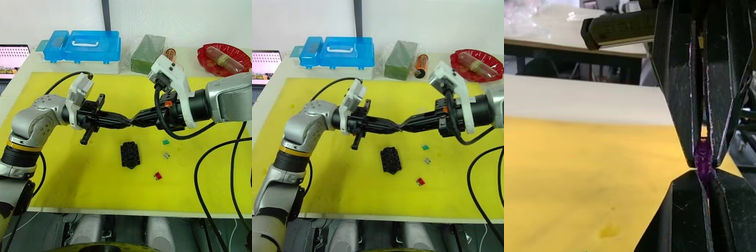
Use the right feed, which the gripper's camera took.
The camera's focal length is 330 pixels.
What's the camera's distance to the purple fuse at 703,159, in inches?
3.6in
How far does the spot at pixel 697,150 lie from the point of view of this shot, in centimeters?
9.4cm
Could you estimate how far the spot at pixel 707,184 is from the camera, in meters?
0.084m
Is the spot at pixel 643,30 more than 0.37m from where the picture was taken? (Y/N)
N
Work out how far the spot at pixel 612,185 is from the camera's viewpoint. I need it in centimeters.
36.1cm
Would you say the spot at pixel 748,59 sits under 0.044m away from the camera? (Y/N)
N
